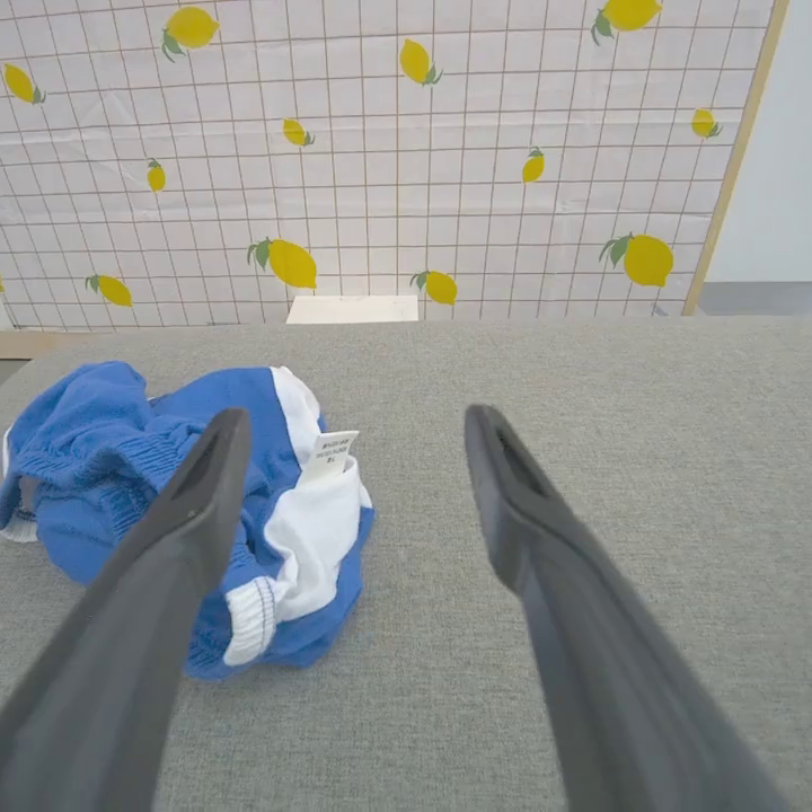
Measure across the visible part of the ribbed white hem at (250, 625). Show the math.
Real size ≈ 2.8 cm
Endpoints: (249, 662), (252, 581)
Size in pixels = √((252 − 249)² + (662 − 581)²) = 81 px
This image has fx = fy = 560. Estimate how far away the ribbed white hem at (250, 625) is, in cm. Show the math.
Distance = focal length × real size / size in pixels = 560 × 2.8 / 81 = 19.4 cm
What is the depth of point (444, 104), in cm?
79.3
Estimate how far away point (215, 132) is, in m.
0.842
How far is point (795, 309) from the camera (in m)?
1.087
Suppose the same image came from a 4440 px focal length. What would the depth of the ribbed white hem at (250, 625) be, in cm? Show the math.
Distance = focal length × real size / size in pixels = 4440 × 2.8 / 81 = 153.5 cm
